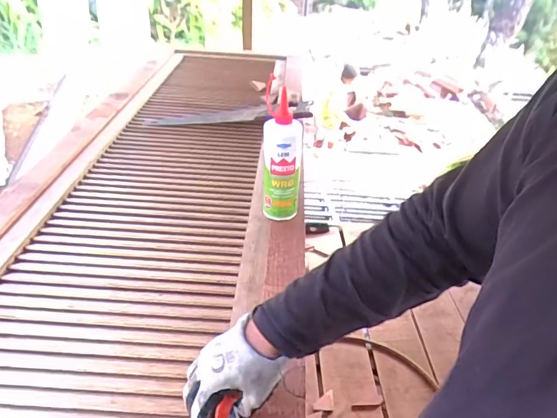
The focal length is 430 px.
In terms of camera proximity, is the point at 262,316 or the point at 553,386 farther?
the point at 262,316

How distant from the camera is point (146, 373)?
566 mm

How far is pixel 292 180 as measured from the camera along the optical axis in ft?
2.529

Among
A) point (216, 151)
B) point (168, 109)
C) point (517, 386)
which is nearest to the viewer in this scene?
point (517, 386)

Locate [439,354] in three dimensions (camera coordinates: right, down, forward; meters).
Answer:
(0.562, 0.508, 1.516)

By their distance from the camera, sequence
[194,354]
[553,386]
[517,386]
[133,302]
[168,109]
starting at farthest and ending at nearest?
[168,109]
[133,302]
[194,354]
[517,386]
[553,386]

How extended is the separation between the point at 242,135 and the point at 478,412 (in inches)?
39.17

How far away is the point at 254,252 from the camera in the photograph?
29.67 inches

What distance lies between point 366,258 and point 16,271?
0.576 metres

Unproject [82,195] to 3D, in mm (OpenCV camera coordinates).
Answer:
(-405, -27, 898)

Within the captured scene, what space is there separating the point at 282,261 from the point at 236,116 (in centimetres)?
63.7

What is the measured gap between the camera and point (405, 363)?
149.3 centimetres

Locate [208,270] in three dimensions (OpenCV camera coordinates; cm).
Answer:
(-11.9, 10.4, 73.4)

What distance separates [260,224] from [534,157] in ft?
1.877

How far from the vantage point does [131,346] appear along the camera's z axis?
59.9 centimetres

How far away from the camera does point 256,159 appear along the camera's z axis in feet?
3.582

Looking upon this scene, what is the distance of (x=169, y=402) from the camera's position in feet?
1.750

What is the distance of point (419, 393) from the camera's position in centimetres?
144.9

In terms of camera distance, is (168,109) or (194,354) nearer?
(194,354)

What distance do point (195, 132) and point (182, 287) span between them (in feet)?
2.078

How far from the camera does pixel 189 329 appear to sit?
2.054ft

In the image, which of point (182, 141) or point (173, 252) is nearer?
point (173, 252)

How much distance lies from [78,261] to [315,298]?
471 millimetres
